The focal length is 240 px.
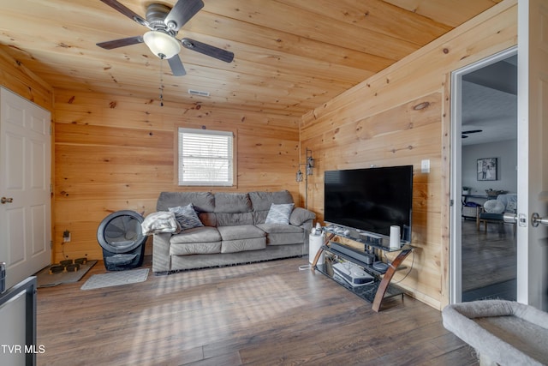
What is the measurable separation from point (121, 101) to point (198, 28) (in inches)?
90.8

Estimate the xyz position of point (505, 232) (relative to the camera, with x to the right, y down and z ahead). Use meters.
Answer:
(5.03, 1.08, 5.19)

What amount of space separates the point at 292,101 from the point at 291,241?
2182 millimetres

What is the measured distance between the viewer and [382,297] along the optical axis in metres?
2.07

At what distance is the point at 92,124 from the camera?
351 centimetres

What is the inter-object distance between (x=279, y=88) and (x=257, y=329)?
9.38 feet

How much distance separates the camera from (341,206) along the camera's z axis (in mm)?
2930

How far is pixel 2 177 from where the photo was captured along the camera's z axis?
2449mm

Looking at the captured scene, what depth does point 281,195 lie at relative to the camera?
4.28 metres

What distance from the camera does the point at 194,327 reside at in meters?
1.86

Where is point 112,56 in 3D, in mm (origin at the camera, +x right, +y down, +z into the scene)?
(-1674, -1315, 2480)

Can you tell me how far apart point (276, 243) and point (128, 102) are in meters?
3.09

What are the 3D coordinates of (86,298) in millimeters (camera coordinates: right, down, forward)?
(-1819, 1119, 2314)

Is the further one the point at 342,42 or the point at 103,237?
the point at 103,237

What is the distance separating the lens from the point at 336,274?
2701 mm

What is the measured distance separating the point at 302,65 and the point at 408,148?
1.45 metres

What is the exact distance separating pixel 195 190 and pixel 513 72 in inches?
172

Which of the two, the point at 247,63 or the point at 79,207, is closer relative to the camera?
the point at 247,63

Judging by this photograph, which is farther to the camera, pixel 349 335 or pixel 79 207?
pixel 79 207

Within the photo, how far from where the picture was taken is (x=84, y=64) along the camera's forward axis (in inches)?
105

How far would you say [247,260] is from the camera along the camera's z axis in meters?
3.28

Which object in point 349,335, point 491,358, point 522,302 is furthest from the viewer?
point 349,335

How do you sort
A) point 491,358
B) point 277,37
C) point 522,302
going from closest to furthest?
point 491,358 < point 522,302 < point 277,37
